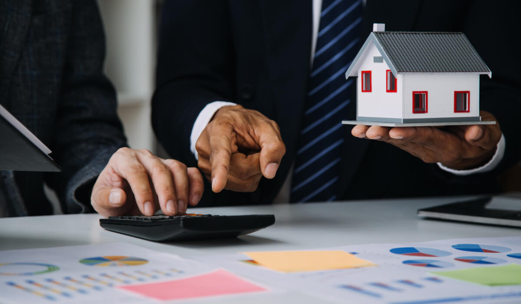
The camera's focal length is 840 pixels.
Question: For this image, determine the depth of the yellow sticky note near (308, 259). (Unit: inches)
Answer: 28 in.

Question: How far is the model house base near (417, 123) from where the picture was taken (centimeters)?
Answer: I'd estimate 86 cm.

